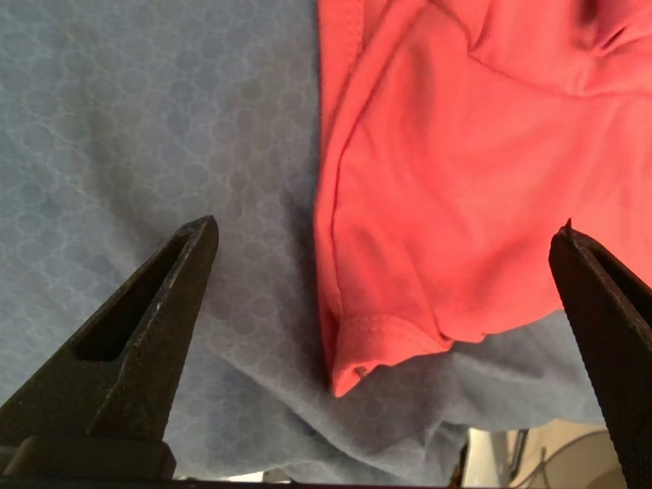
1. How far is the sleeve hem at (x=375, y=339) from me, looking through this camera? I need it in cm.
14.5 centimetres.
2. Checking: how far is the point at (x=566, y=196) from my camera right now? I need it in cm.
16.8 centimetres.
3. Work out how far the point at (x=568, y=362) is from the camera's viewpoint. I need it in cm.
21.7 centimetres.
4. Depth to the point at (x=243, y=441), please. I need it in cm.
16.3 centimetres.
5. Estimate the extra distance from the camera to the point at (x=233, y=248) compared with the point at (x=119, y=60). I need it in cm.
2.4 centimetres.
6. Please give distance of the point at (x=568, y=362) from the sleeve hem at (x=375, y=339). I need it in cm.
13.3 centimetres.
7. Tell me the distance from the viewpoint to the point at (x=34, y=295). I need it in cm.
14.6 centimetres.
